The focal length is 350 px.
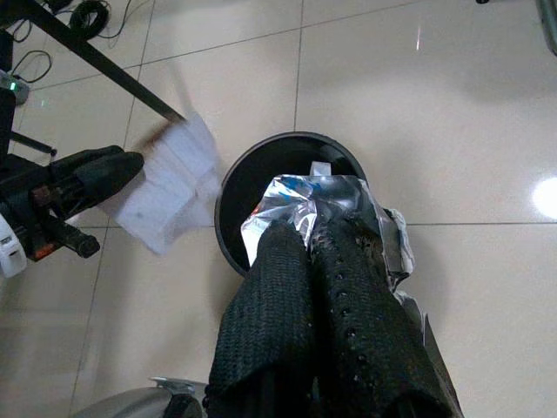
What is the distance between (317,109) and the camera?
2.788 feet

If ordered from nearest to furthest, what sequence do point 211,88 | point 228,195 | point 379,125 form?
1. point 228,195
2. point 379,125
3. point 211,88

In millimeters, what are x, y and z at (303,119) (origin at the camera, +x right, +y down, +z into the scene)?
(58, -209, 855)

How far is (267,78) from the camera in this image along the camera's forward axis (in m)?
0.922

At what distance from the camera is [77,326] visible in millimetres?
944

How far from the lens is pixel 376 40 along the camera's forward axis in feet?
2.775

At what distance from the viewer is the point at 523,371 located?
0.568 metres

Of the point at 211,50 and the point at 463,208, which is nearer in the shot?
the point at 463,208

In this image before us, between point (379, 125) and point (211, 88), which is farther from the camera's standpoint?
point (211, 88)

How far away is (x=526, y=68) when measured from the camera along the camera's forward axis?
2.297ft

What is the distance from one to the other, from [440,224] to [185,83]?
781 mm

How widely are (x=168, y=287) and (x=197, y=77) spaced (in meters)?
0.588

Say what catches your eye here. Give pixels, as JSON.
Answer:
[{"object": "crumpled silver foil wrapper", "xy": [299, 196]}]

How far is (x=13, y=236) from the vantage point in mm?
262

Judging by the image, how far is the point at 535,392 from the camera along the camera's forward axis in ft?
1.824

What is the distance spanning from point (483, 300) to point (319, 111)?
0.525 metres

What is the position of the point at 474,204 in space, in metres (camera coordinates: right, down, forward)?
(0.372, -0.003, 0.668)

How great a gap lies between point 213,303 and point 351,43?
70.6 centimetres
